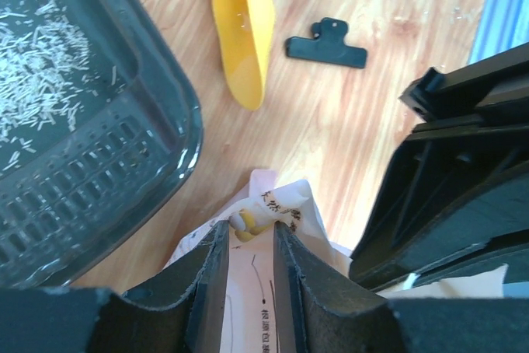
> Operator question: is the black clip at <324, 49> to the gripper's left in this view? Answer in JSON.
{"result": false}
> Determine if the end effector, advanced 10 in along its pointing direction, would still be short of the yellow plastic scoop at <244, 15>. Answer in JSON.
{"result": false}
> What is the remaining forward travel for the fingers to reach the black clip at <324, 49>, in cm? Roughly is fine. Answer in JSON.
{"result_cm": 26}
